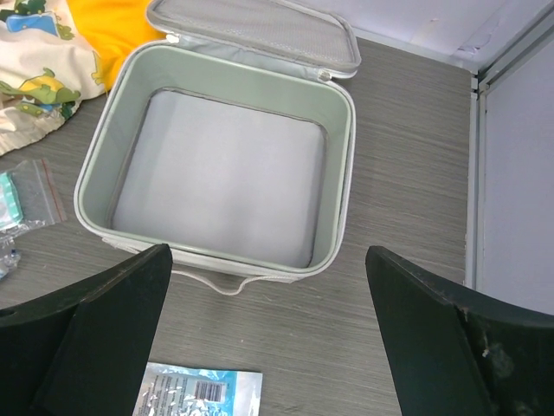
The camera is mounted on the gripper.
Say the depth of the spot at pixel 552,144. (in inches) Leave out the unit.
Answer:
15.9
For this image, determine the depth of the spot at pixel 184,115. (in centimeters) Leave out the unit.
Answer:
42.9
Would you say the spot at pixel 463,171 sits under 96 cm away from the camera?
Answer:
yes
